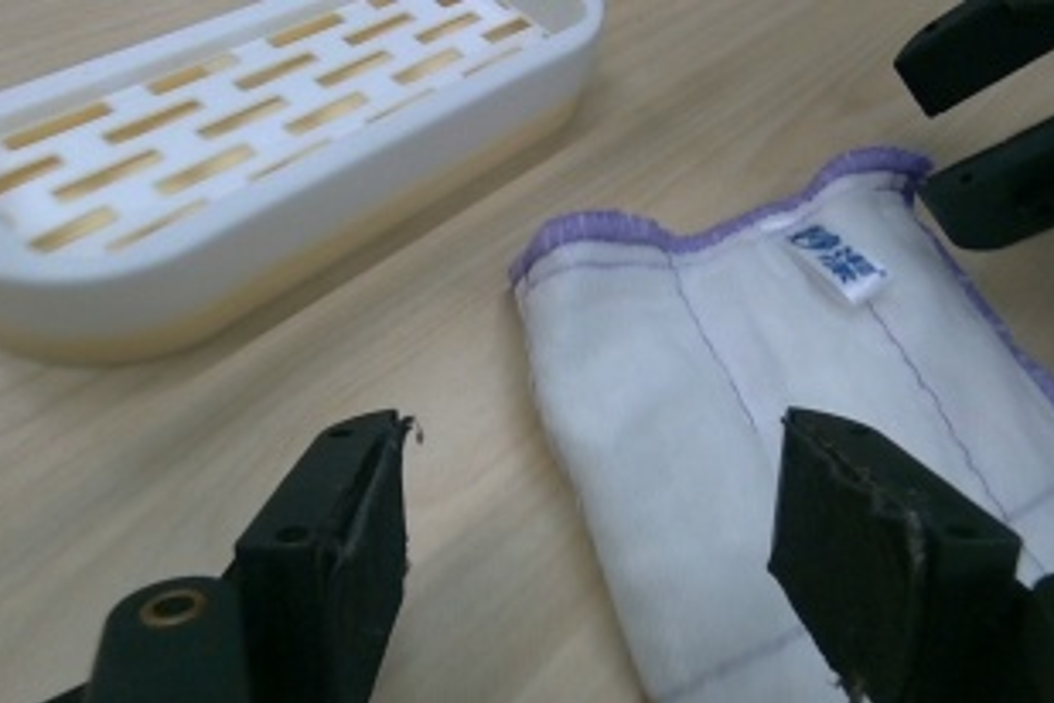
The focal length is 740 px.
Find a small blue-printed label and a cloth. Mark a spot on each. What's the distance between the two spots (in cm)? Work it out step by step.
Small blue-printed label: pixel (840, 264), depth ≈ 17.3 cm
Cloth: pixel (694, 332), depth ≈ 16.3 cm
Difference across the image ≈ 4.0 cm
Depth difference = 17.3 - 16.3 = 1.0 cm
Straight-line distance = √(difference across the image² + depth difference²) = √(4.0² + 1.0²) = 4.1 cm
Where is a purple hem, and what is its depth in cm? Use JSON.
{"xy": [591, 226], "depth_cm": 16.7}
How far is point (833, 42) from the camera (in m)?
0.253
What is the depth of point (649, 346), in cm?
15.8
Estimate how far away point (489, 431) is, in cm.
14.7
